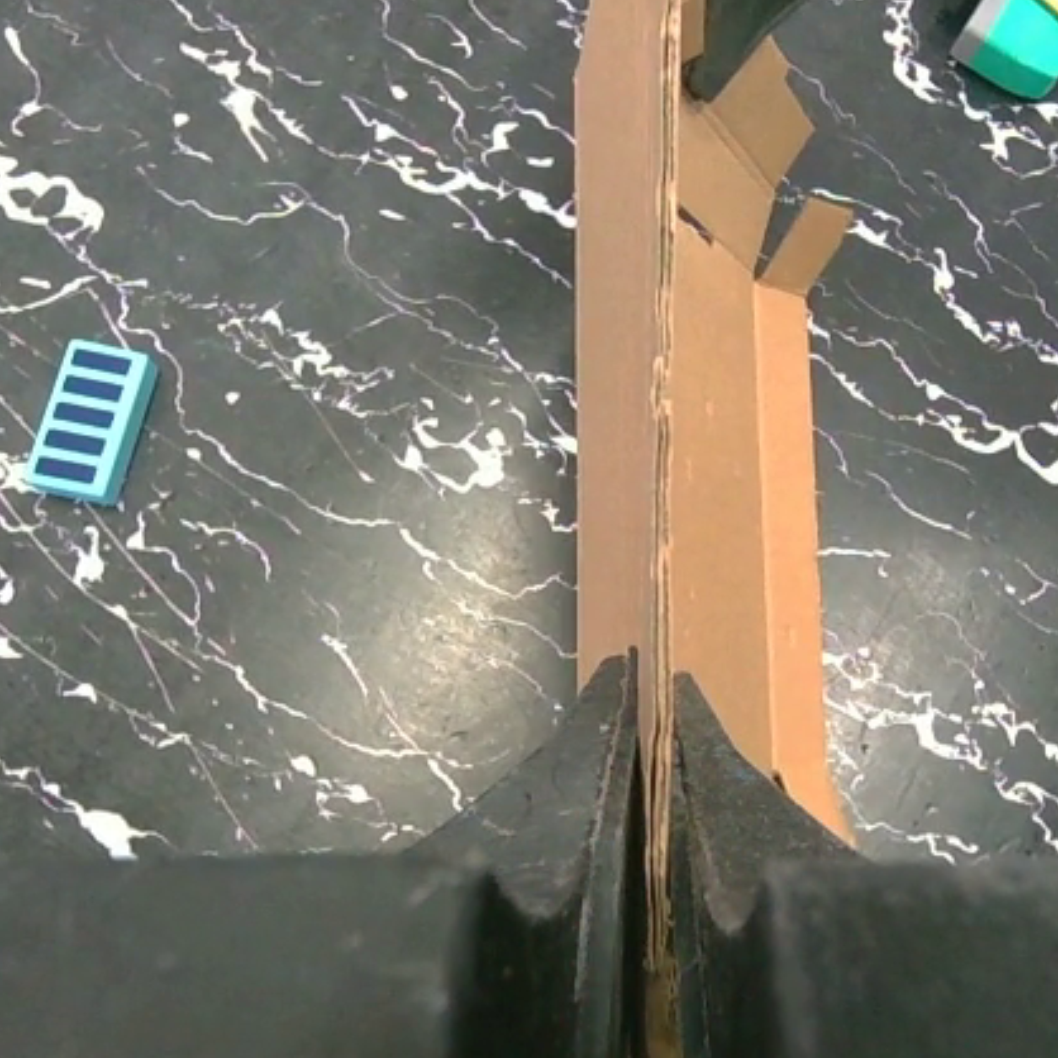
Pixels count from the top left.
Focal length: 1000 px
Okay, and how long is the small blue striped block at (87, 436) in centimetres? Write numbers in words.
Six centimetres

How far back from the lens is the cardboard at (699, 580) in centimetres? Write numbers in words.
Thirty-two centimetres

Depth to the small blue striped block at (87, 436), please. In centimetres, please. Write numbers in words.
Thirty-six centimetres

